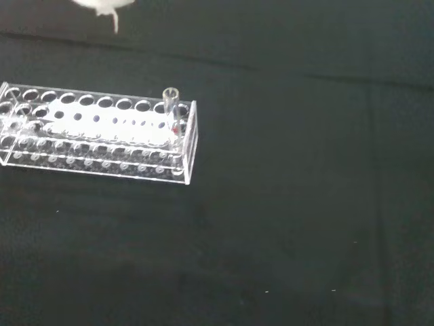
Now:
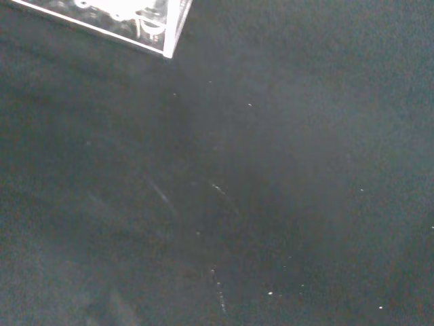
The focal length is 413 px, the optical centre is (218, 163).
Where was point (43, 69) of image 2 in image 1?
[127, 203]
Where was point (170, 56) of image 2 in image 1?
[188, 183]
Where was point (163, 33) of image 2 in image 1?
[183, 173]
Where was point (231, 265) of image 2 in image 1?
[240, 282]
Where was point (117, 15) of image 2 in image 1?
[159, 169]
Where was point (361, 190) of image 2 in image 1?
[306, 230]
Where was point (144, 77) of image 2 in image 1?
[177, 196]
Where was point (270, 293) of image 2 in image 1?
[264, 294]
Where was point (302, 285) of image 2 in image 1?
[283, 287]
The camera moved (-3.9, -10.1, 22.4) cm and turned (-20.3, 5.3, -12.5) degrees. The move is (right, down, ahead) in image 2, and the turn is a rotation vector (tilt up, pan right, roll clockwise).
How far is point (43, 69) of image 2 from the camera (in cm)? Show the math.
Match in image 1: (127, 203)
Lens distortion: small
Corrected for the turn = (127, 203) rotated by (20.3, -5.3, 12.5) degrees = (91, 27)
Parallax in x = 91 - 43 = 48 px
Pixels from centre = 91 - 218 = -127 px
Depth = (focal length * move right - pixels from centre * move ahead) / parallax = (413 * (-3.9) - (-127) * 22.4) / 48 = (-1610.7 - (-2844.8)) / 48 = 1234.1 / 48 = 25.7 cm
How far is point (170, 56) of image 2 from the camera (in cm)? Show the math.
Match in image 1: (188, 183)
Lens distortion: small
Corrected for the turn = (188, 183) rotated by (20.3, -5.3, 12.5) degrees = (159, 21)
Parallax in y = 21 - 56 = -35 px
Pixels from centre = 21 - 163 = -142 px
Depth = (focal length * move down - pixels from centre * move ahead) / parallax = (413 * (-10.1) - (-142) * 22.4) / (-35) = (-4171.3 - (-3180.8)) / (-35) = -990.5 / (-35) = 28.3 cm
